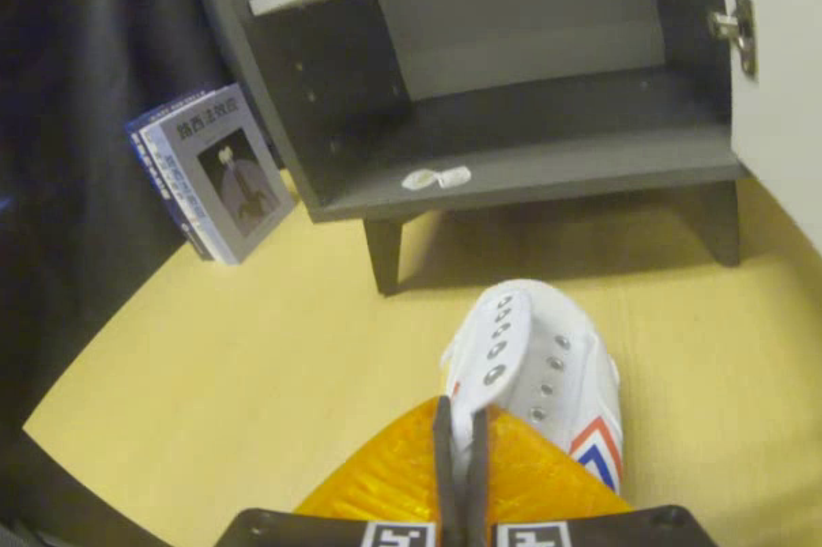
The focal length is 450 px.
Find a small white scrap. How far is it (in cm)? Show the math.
Position in the image: (430, 177)
Opposite edges: (401, 181), (470, 176)
Span in the image = √((470 − 401)² + (181 − 176)²) = 69 px
True span ≈ 5.7 cm
Depth = focal length × true span ÷ span in the image = 450 × 5.7 ÷ 69 = 37.2 cm
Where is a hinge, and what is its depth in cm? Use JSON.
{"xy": [738, 31], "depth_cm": 21.3}
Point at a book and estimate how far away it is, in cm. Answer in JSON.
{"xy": [212, 170], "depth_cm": 54.1}
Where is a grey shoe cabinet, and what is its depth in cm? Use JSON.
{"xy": [523, 170], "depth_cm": 32.3}
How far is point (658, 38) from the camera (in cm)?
47.6
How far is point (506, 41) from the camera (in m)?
0.524
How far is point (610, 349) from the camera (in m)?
0.299
